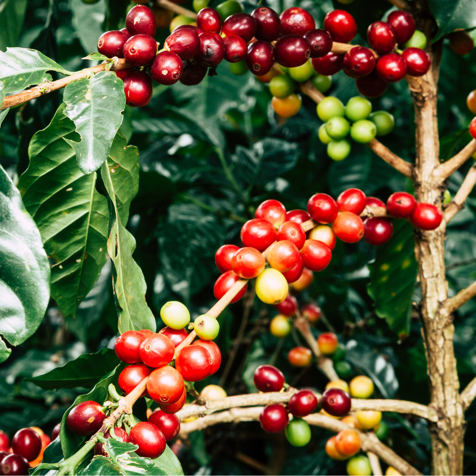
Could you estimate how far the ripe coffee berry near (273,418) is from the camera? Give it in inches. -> That's 13.9in.
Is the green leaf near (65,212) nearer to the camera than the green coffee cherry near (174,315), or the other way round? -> Pretty sure it's the green coffee cherry.
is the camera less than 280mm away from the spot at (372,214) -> Nope
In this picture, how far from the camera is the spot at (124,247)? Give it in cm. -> Maybe 30.9cm.
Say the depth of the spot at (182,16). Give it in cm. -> I'd say 38.1cm.
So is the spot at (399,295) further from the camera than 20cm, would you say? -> Yep
